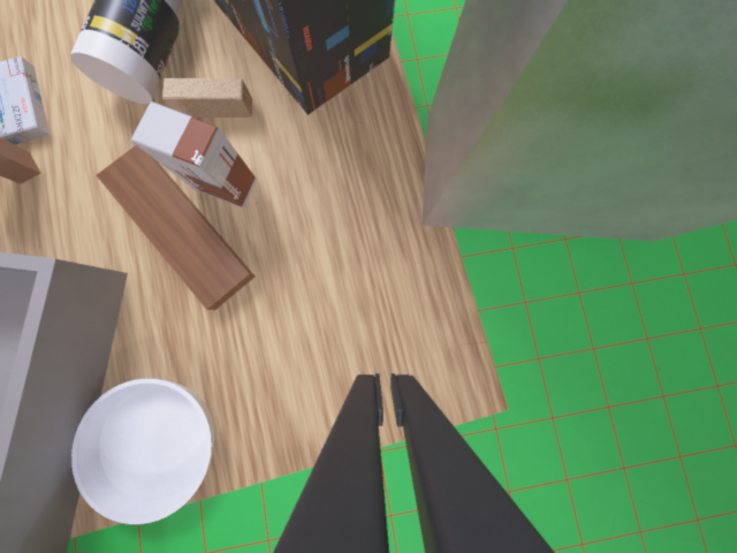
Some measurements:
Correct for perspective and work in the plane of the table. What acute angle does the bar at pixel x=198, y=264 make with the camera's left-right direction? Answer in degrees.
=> approx. 49°
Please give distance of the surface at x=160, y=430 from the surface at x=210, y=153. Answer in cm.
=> approx. 17 cm
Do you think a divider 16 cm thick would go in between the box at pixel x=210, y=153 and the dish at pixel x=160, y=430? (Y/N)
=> N
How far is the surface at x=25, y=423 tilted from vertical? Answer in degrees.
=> approx. 0°
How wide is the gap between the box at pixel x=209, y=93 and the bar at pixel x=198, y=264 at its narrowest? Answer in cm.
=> approx. 3 cm
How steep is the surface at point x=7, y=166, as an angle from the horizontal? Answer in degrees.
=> approx. 90°
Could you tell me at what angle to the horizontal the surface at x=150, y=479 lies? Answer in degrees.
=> approx. 0°
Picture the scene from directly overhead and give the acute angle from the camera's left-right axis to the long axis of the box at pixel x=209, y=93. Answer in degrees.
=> approx. 0°
